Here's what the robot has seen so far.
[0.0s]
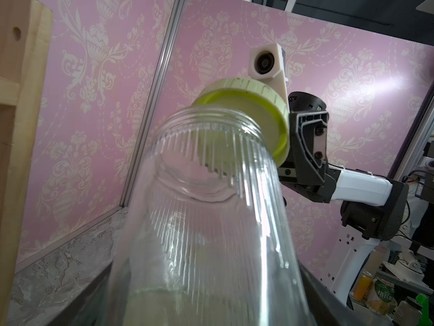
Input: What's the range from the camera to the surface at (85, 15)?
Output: 40.4 centimetres
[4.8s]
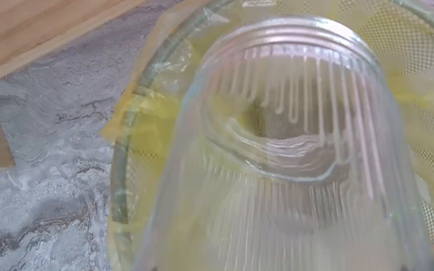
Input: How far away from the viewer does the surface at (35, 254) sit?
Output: 50.9 centimetres
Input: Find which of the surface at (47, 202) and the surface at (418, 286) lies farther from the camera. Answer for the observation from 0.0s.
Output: the surface at (418, 286)
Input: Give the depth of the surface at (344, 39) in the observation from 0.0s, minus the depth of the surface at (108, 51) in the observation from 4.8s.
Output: 21.3 centimetres
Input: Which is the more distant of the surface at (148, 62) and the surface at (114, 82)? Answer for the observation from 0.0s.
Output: the surface at (148, 62)
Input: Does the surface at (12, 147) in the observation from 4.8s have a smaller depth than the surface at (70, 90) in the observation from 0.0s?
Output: no
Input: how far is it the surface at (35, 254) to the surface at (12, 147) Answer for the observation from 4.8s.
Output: 14.8 centimetres
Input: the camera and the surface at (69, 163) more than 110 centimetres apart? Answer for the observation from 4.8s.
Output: no
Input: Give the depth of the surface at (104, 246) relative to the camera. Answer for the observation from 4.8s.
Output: 48.7 centimetres
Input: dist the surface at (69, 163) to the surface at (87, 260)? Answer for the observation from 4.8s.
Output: 12.9 centimetres
